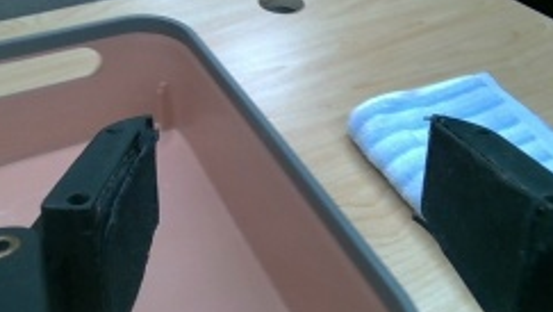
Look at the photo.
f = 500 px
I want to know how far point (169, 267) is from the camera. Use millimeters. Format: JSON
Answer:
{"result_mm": 279}
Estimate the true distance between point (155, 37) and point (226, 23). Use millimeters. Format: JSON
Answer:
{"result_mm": 178}
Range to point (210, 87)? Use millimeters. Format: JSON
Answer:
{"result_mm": 287}
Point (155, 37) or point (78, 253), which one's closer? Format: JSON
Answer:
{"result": "point (78, 253)"}
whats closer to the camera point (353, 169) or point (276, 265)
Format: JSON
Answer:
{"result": "point (276, 265)"}
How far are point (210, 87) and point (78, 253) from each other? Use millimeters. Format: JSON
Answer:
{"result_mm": 225}
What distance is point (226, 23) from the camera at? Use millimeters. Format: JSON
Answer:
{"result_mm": 480}
